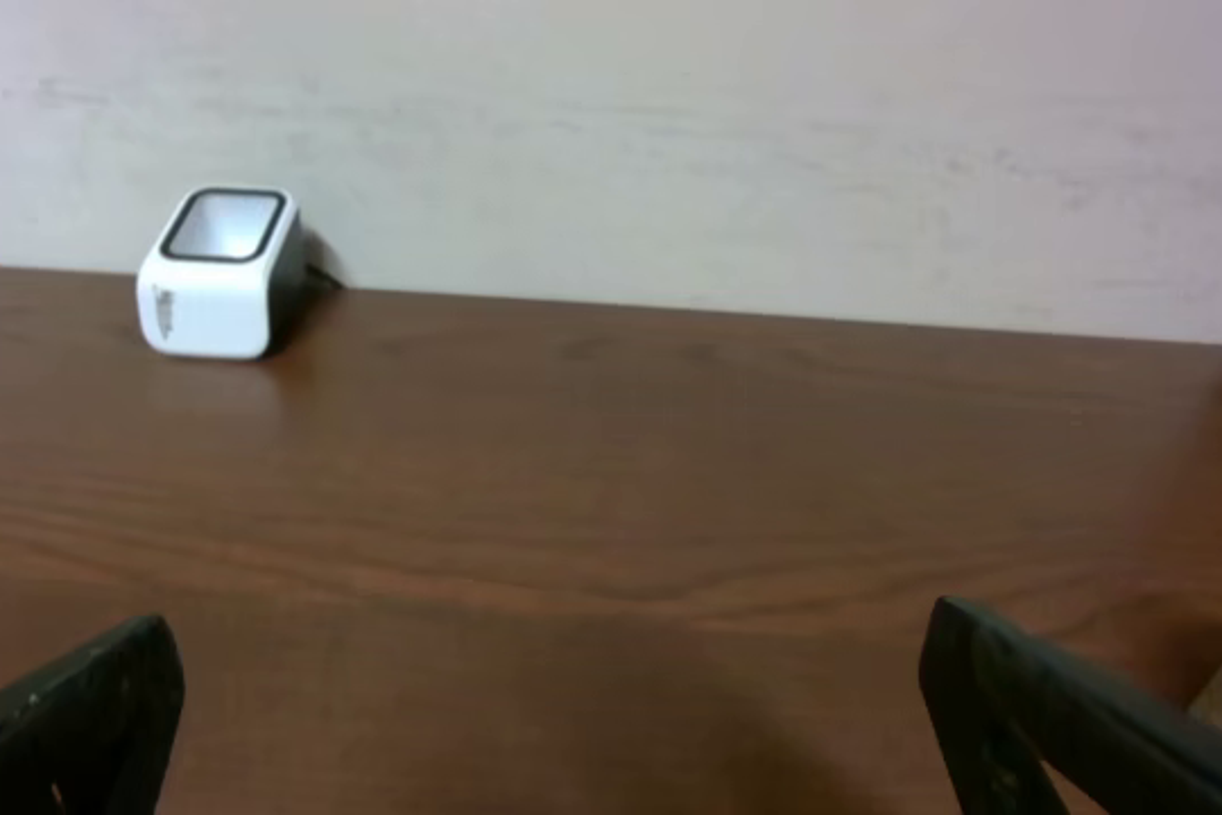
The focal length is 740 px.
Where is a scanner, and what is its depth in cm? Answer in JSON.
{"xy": [222, 270], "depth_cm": 47.1}
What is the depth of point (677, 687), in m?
0.298
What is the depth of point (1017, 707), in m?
0.071
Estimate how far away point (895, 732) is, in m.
0.283
